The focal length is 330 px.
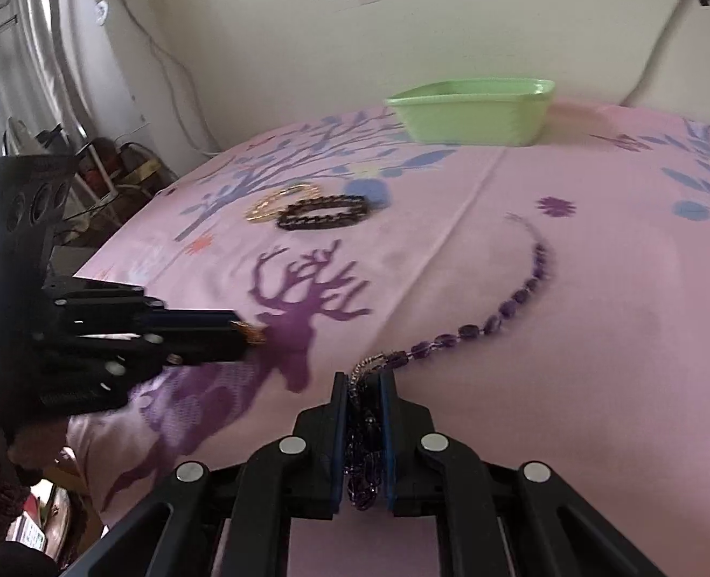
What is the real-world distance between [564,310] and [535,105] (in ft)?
0.684

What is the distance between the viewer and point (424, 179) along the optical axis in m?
0.250

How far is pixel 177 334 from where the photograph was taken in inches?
5.45

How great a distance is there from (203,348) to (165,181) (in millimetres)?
767

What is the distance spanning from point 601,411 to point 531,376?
31 mm

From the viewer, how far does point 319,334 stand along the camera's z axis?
157 mm

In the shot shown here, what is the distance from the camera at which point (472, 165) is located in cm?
24.9

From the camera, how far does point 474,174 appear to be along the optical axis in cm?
23.5

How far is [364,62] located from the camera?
0.459 meters

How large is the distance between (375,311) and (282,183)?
0.784 ft

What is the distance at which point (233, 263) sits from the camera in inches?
9.35

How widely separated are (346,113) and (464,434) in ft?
1.927

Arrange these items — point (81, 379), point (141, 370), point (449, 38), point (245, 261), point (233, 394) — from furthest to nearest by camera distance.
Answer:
point (449, 38) > point (245, 261) > point (233, 394) > point (141, 370) > point (81, 379)

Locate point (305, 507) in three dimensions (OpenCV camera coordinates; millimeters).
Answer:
(-12, 51, 64)

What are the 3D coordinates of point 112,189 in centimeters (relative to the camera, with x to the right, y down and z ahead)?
(-63.4, -26.4, 66.6)

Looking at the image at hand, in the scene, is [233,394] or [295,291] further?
[295,291]

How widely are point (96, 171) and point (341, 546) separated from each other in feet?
3.110

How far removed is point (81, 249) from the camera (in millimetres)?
565

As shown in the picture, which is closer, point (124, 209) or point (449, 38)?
point (449, 38)

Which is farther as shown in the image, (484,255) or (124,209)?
(124,209)

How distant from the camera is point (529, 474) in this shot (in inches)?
2.34

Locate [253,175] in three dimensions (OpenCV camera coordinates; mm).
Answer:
(-135, -152, 411)

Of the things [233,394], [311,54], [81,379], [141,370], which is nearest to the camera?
[81,379]
